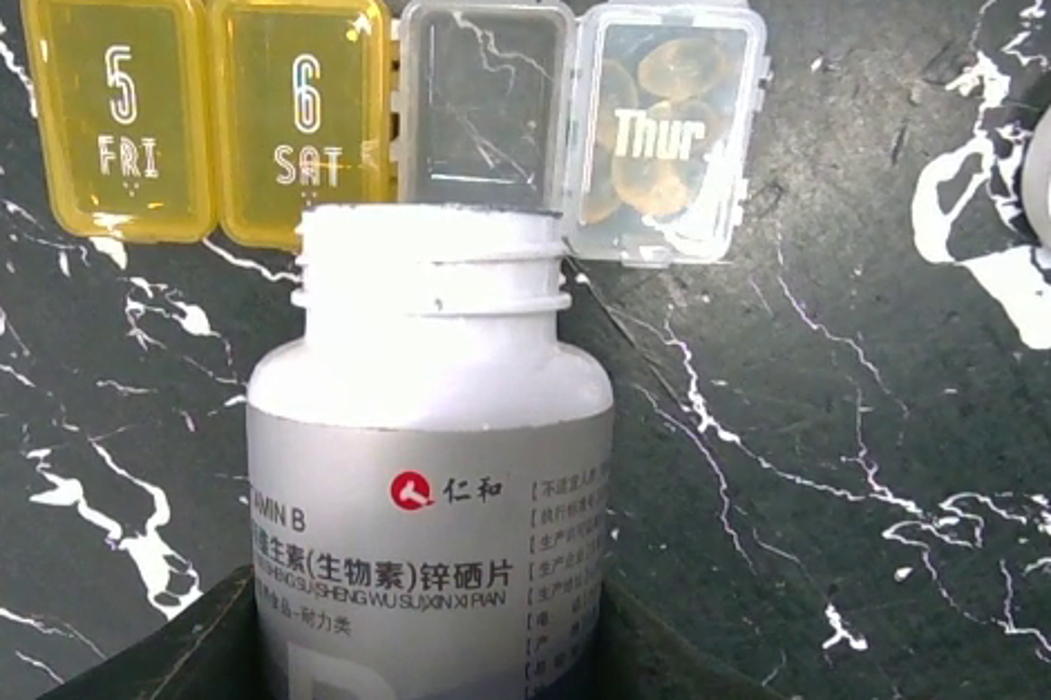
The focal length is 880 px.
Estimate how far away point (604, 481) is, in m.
0.118
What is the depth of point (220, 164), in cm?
14.4
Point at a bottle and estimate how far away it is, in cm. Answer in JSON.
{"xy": [428, 434], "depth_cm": 10.1}
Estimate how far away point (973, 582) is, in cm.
19.7
